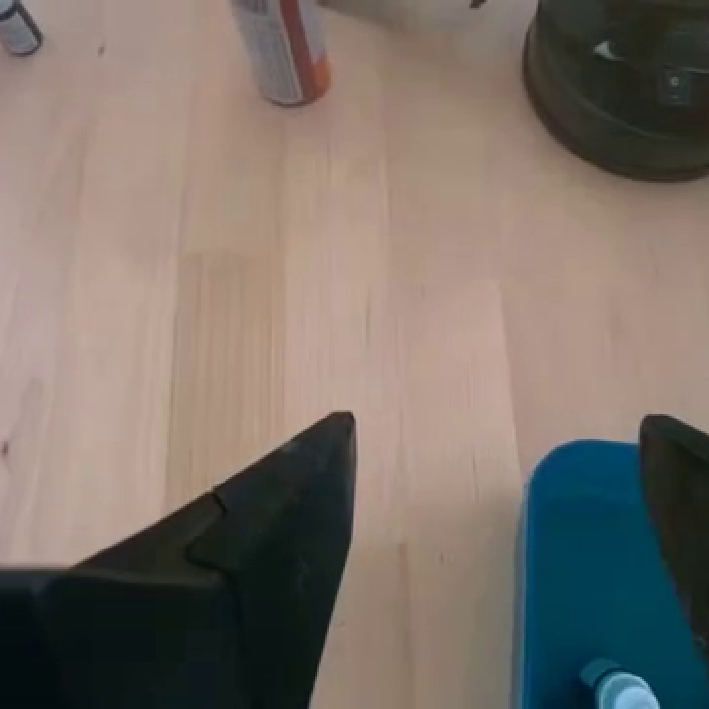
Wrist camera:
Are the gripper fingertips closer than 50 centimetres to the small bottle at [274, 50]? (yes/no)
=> yes
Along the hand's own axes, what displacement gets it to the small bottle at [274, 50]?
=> left by 8.0 centimetres, up by 8.2 centimetres, forward by 20.7 centimetres
